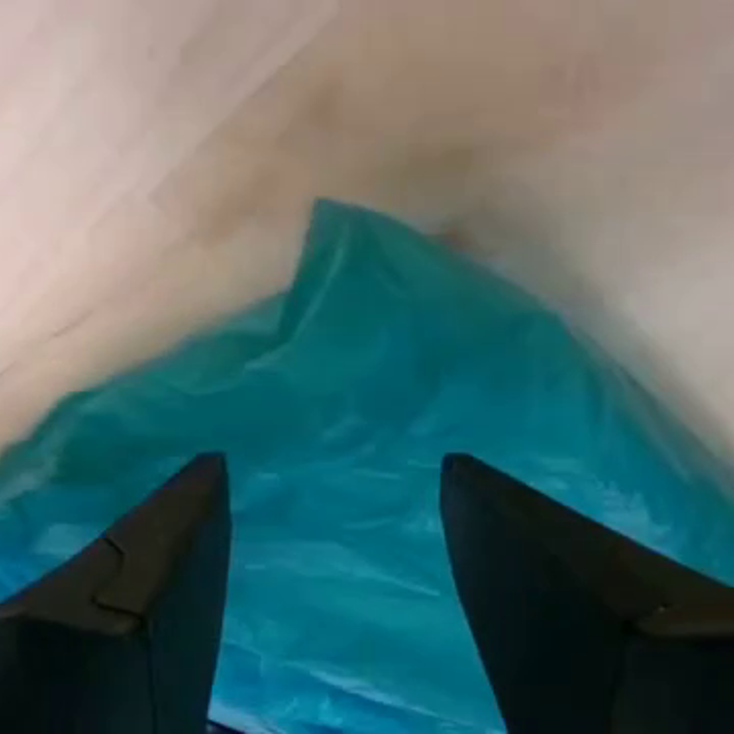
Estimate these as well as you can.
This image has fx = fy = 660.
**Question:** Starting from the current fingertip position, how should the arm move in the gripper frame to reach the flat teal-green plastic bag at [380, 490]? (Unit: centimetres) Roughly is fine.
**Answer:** To land the fingertips on the flat teal-green plastic bag at [380, 490], translate the gripper 1 cm to the right, 3 cm down and 5 cm forward.

